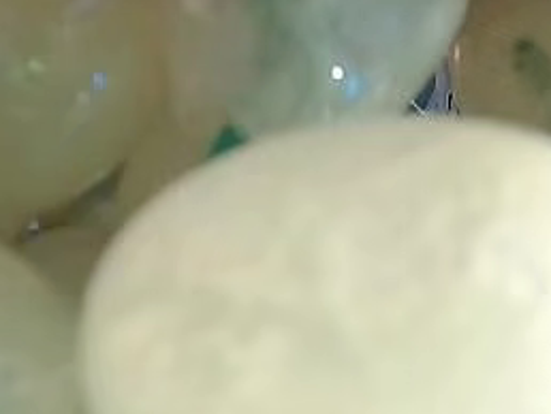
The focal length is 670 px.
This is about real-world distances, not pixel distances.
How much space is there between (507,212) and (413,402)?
0.018 m

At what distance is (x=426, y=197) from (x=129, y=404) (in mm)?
31

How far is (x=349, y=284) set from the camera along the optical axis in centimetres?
5.5

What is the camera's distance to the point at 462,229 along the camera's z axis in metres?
0.054

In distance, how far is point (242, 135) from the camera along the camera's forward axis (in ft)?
0.220

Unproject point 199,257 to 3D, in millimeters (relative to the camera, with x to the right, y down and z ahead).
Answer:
(-6, 4, 58)

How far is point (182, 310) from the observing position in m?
0.058

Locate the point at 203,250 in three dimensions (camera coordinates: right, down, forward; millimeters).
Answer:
(-6, 4, 58)

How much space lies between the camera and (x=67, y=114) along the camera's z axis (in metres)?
0.067

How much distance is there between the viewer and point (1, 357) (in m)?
0.059

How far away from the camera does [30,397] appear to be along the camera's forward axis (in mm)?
60

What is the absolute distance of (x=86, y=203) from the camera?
2.84 inches

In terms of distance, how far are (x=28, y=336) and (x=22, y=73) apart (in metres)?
0.023

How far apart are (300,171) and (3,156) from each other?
1.13 inches

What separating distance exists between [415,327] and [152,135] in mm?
32

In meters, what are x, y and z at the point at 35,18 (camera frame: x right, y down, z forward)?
(-0.020, -0.016, 0.066)

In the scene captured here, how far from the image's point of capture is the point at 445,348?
0.053m
